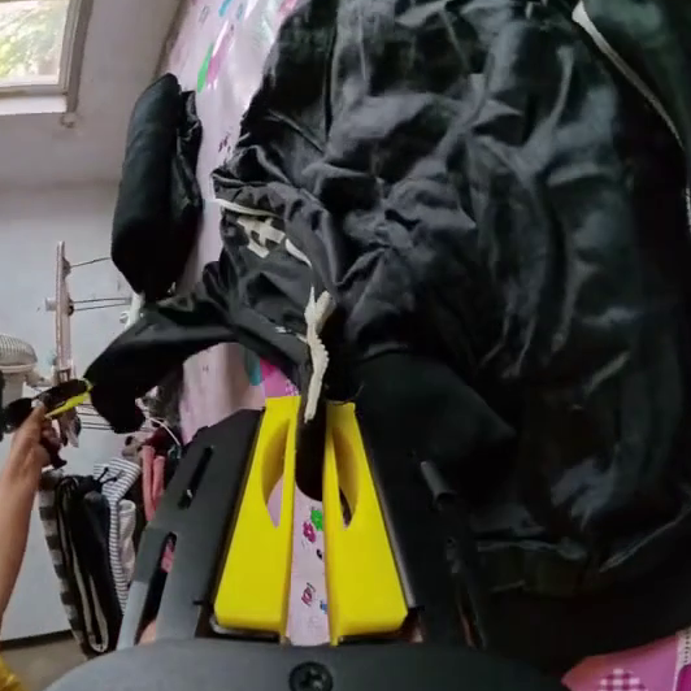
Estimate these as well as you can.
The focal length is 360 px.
<question>Need the farther of point <516, 405> and point <611, 446> from the camera. Tell me briefly.</question>
<answer>Point <516, 405> is the more distant one.</answer>
<question>Is point <222, 392> nearer the camera than point <377, 82> is? True or false?</question>
<answer>False</answer>
<question>Depth to point <613, 290>, please. Round it. Tell me briefly.</question>
<answer>It's about 13 cm away.</answer>
<question>Is it more than 8 cm from the camera to point <502, 252>? True or false?</question>
<answer>True</answer>
<question>Please tell me the depth of point <615, 277> as seen from the camera. Round it. Tell me briefly.</question>
<answer>It's about 13 cm away.</answer>
